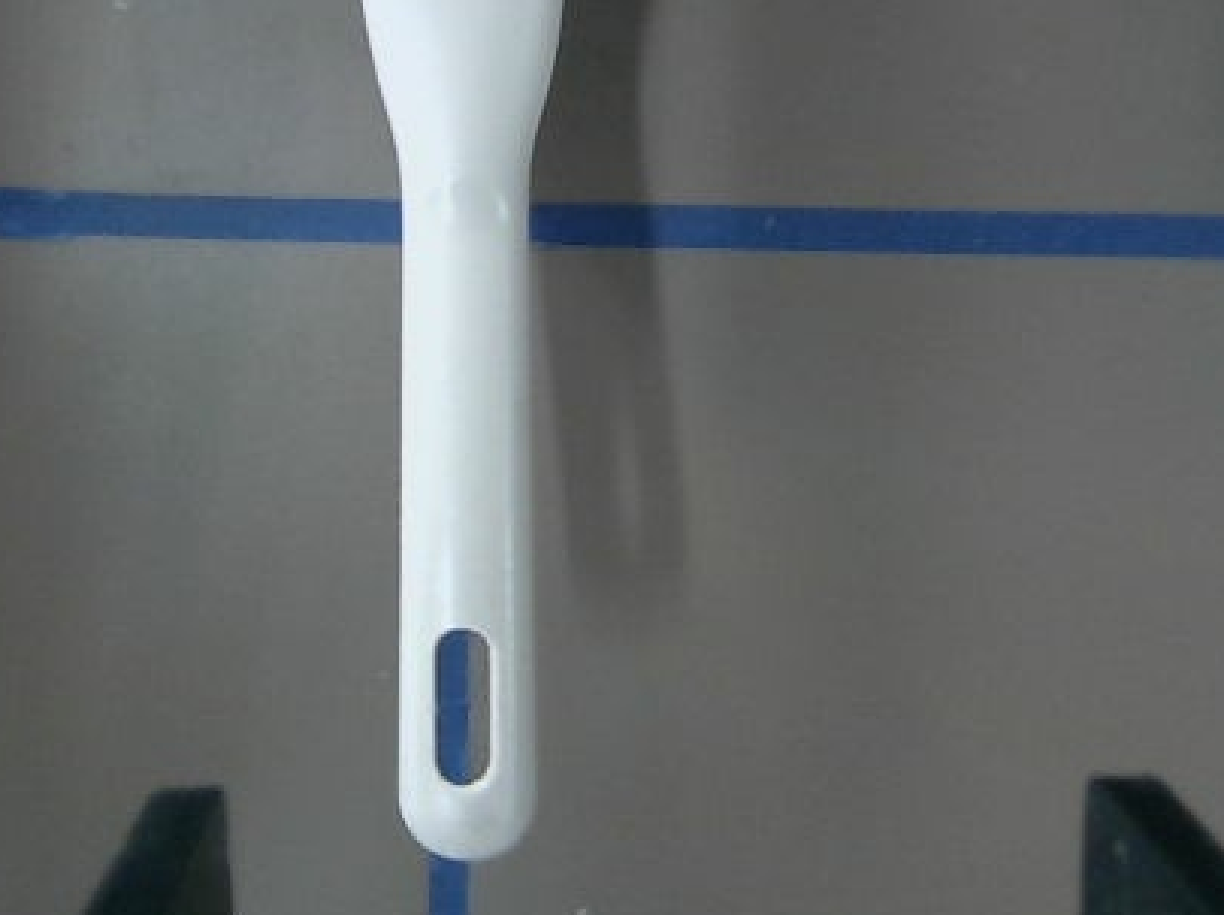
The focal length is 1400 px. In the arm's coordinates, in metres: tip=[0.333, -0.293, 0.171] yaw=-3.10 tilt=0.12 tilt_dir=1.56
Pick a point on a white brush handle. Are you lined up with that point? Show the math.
White brush handle: at (472, 339)
Spot straight below the gripper: (602, 410)
Error right in the image ≈ -0.026 m
Error up in the image ≈ 0.031 m
Image right, in the arm's axes = (cos(yaw), sin(yaw)) = (cos(-3.10), sin(-3.10)) = (-0.999, -0.042)
Image up, in the arm's axes = (-sin(yaw), cos(yaw)) = (0.042, -0.999)
Move = error right × image right + error up × image up = -0.026 × (-0.999, -0.042) + 0.031 × (0.042, -0.999) = (0.027, -0.030) m
Goal = tip + move = (0.333, -0.293) + (0.027, -0.030) = (0.360, -0.323) m
Length of the move = √(0.027² + (-0.030)²) = 0.040 m
Lined up (within 0.02 m)? 0.040 ≥ 0.02, so no
